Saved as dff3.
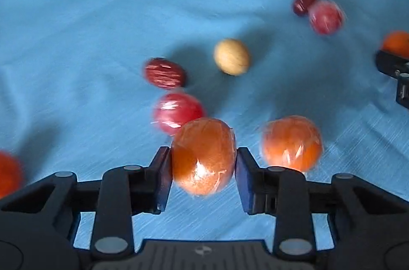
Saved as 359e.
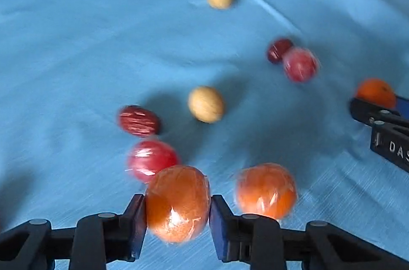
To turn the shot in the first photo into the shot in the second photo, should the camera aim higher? yes
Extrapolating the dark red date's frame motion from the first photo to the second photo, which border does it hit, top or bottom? bottom
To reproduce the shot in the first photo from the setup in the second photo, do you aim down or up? down
